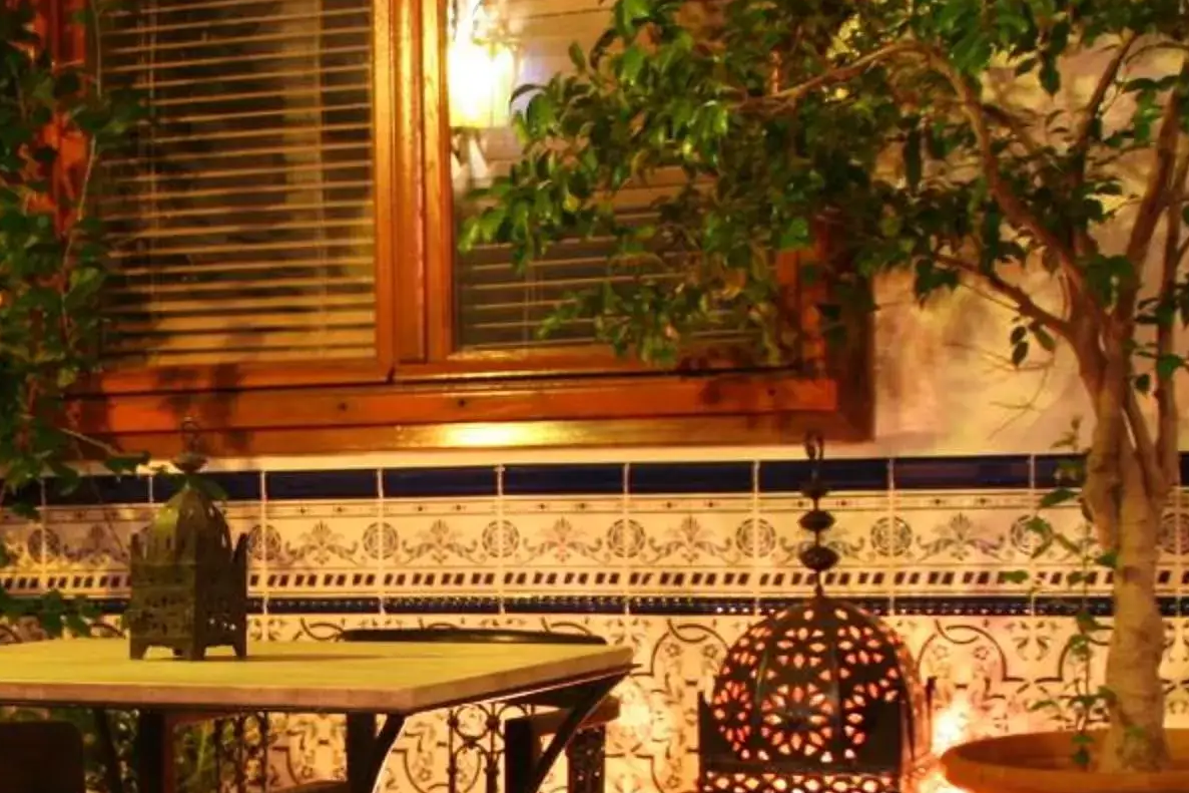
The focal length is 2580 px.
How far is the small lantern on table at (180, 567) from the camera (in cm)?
337.5
